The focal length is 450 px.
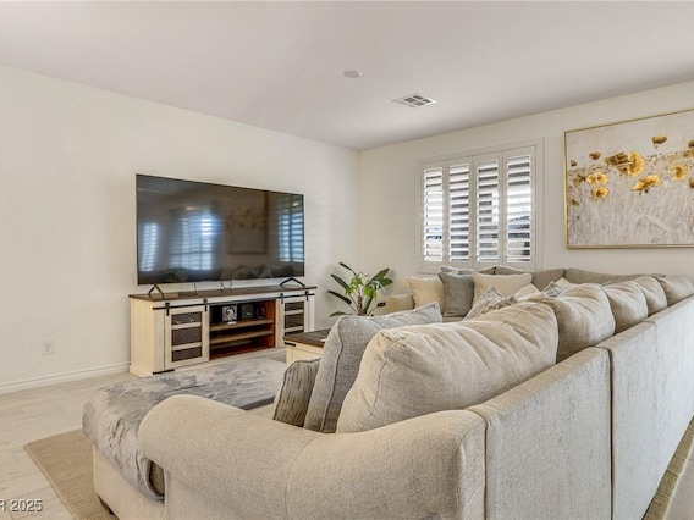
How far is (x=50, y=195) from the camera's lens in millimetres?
3606

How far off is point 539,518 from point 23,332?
3.85 meters

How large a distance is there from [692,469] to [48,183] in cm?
455

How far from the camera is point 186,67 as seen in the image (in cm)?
340

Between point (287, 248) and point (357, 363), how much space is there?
3.96 meters

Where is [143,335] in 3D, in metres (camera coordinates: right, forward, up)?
(-1.71, 3.82, -0.63)

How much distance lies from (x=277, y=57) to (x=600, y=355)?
2878 millimetres

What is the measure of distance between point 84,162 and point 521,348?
3.86 metres

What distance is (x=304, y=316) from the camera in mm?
4806

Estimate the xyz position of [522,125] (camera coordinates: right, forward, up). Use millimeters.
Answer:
(1788, 4473, 1374)

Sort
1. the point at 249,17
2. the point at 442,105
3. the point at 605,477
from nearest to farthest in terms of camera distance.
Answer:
the point at 605,477, the point at 249,17, the point at 442,105

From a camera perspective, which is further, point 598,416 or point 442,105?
point 442,105

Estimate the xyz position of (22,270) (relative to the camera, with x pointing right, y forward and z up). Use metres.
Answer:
(-2.46, 3.49, -0.08)

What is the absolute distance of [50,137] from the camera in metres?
3.61

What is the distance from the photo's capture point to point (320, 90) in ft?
12.5

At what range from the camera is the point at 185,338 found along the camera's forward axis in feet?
12.6

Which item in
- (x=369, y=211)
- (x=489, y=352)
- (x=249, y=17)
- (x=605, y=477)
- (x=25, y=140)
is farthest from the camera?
(x=369, y=211)

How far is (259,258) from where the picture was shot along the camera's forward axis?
4.74 meters

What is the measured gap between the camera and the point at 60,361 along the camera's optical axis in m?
3.67

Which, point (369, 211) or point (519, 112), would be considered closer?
point (519, 112)

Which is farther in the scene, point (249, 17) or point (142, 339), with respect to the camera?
point (142, 339)

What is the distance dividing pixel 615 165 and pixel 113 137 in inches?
173

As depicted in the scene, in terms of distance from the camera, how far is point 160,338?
3.69m
